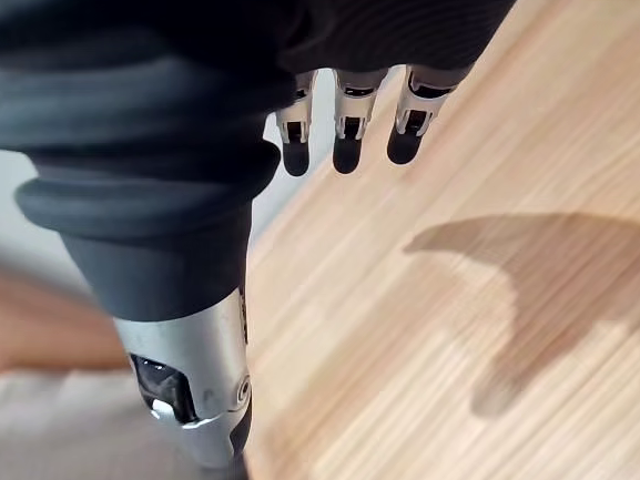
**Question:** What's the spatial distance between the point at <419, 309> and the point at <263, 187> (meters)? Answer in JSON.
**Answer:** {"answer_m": 0.192}

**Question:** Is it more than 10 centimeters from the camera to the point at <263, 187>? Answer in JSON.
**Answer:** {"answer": false}

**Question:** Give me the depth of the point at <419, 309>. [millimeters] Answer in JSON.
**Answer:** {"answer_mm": 228}

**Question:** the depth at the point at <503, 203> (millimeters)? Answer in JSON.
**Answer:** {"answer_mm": 229}

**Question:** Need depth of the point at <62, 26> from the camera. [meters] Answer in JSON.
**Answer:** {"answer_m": 0.039}

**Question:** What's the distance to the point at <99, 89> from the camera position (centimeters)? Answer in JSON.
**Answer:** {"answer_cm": 4.4}

